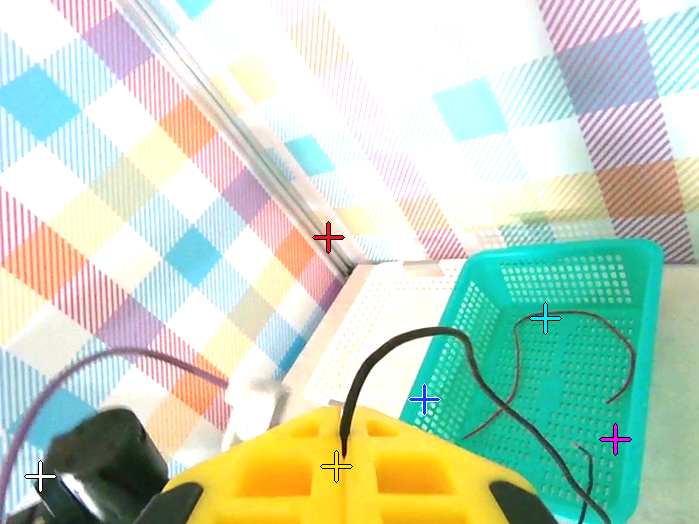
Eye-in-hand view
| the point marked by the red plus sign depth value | 107.5 cm |
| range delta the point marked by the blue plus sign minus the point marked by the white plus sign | 31.5 cm |
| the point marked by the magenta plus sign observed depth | 52.9 cm |
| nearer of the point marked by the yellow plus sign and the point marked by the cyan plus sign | The point marked by the yellow plus sign |
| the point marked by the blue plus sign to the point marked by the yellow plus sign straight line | 56.5 cm |
